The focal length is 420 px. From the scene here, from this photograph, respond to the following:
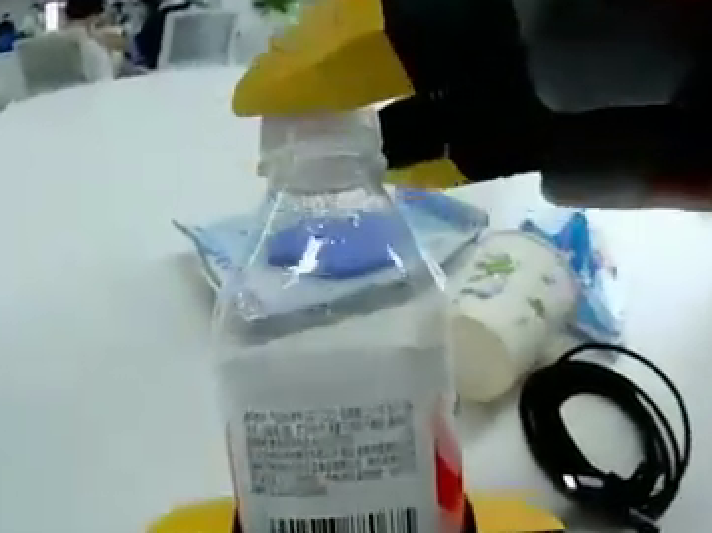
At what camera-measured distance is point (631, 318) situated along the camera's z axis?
298 mm

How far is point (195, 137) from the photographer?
476 mm

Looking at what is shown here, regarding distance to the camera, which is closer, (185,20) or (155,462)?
(155,462)

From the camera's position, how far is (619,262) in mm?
377

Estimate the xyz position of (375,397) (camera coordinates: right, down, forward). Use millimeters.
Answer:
(4, 25, 78)

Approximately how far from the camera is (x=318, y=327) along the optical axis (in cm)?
8.0

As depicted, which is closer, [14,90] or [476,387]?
[476,387]

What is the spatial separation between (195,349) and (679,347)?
1.217 feet

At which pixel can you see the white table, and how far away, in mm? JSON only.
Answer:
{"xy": [2, 347], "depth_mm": 182}

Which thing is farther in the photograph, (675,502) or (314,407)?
(675,502)

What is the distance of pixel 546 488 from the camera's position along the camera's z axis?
167 millimetres

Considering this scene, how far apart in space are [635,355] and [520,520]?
196mm

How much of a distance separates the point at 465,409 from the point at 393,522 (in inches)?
5.48

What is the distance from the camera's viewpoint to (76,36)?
1513 millimetres

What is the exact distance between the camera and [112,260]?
0.859 ft

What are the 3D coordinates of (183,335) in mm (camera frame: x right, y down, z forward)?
(-95, 37, 216)

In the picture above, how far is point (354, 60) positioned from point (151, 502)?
0.170 metres

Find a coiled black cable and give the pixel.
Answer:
[607, 436]

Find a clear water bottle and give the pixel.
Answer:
(336,426)

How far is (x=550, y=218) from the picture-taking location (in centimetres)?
42.4
